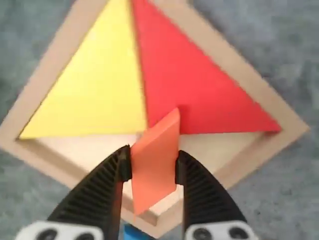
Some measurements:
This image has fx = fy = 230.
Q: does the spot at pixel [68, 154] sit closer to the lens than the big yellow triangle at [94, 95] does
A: no
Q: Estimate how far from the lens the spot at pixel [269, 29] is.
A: 10.7 centimetres
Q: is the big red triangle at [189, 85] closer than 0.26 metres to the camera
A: yes
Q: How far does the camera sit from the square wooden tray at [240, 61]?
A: 10.6 centimetres
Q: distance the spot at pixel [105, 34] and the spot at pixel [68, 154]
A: 7.7 centimetres
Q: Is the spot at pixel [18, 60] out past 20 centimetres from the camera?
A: no
